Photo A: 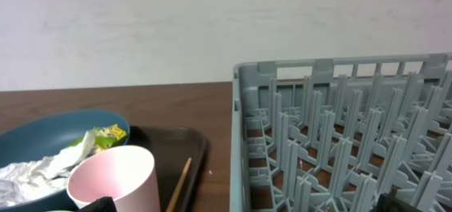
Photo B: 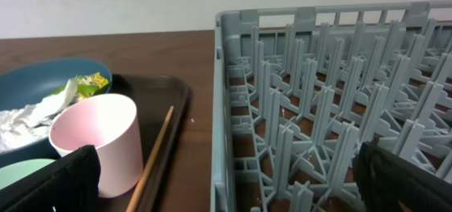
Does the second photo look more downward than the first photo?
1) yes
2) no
1
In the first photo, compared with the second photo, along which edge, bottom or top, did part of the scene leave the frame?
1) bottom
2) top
1
